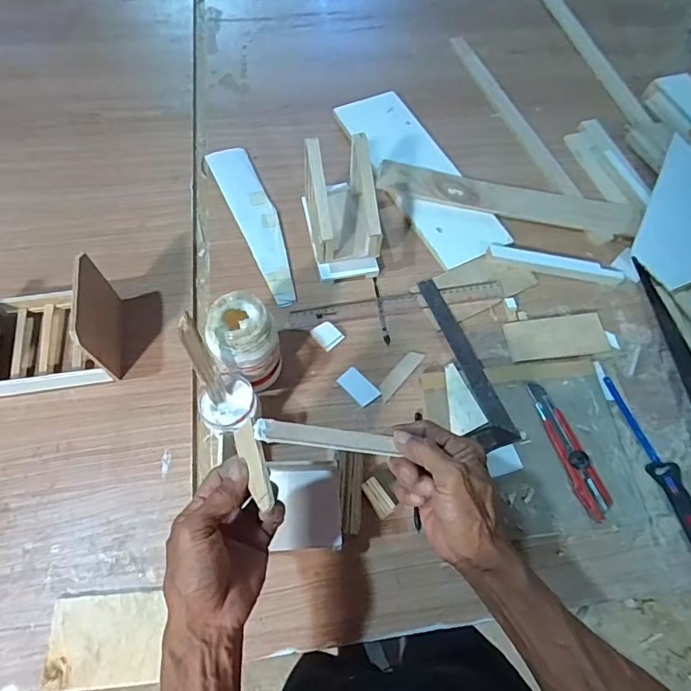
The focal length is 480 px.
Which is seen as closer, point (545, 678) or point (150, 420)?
point (545, 678)

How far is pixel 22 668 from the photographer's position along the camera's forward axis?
0.478 metres

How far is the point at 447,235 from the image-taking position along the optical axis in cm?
72.5

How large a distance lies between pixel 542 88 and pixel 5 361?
0.979 m

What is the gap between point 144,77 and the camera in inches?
33.91

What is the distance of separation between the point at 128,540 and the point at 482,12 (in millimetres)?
1164

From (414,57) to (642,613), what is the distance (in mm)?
1387

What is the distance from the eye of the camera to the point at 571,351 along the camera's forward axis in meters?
0.658

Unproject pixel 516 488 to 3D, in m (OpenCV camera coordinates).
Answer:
(0.200, 0.168, 0.566)

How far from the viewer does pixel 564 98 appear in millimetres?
878

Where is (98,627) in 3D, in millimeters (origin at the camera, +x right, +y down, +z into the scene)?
(-253, 288, 494)

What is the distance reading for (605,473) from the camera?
0.576 m

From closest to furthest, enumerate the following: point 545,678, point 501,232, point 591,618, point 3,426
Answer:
1. point 545,678
2. point 3,426
3. point 501,232
4. point 591,618

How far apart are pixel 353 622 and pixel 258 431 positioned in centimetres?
27.7

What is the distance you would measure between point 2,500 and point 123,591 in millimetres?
179

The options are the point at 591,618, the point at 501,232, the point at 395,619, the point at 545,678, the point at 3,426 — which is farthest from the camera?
the point at 591,618

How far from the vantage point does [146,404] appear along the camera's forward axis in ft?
1.981

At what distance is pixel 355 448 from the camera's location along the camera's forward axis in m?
0.391

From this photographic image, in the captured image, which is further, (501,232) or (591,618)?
(591,618)

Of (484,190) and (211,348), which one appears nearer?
(211,348)

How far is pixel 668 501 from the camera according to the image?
58.0 cm

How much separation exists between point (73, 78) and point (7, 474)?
0.698m

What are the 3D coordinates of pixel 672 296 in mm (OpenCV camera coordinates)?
(477, -72, 704)
